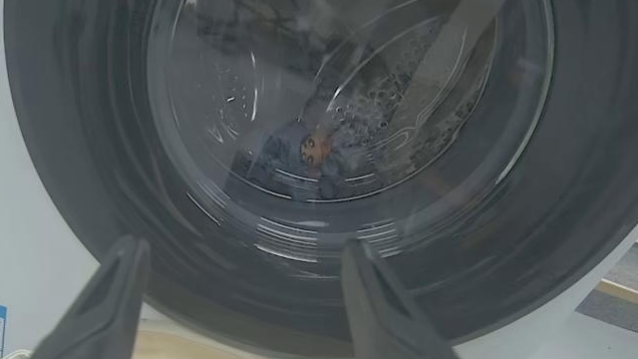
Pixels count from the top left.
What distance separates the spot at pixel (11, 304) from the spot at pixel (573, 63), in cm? 56.3cm.
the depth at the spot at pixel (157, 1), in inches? 14.3in.
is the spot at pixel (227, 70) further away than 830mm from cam No.
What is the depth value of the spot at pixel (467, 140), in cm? 43.5cm.
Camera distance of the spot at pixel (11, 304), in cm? 48.2cm.
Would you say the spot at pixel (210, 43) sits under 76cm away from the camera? Yes.
